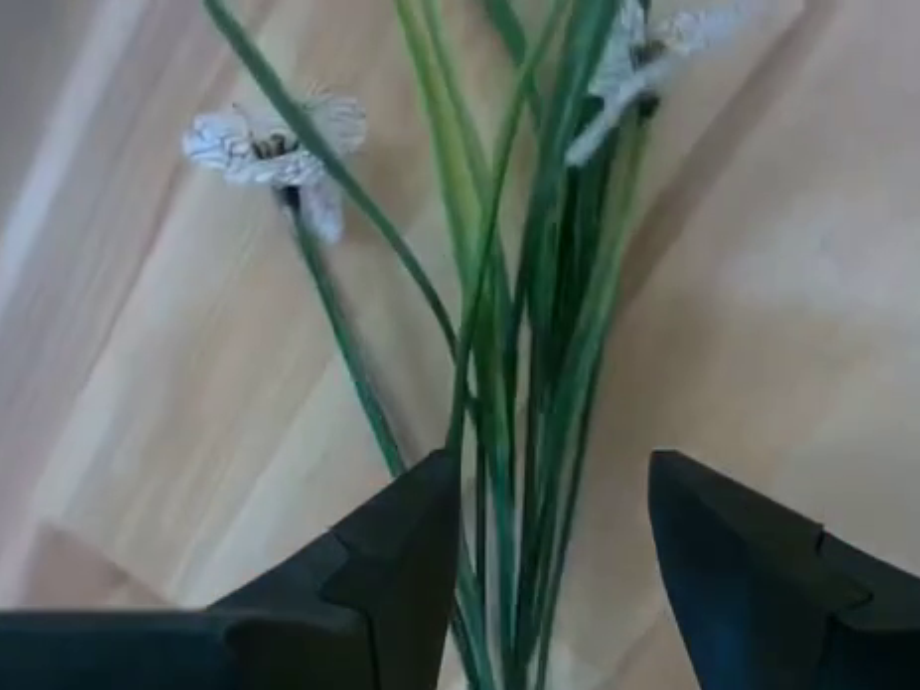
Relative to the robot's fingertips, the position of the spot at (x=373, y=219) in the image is higher.
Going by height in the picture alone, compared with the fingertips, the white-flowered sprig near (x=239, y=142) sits higher.
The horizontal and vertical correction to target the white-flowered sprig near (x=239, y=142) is 2.4 inches to the left and 2.1 inches up.
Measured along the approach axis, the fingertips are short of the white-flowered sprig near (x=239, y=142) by 1.3 inches.
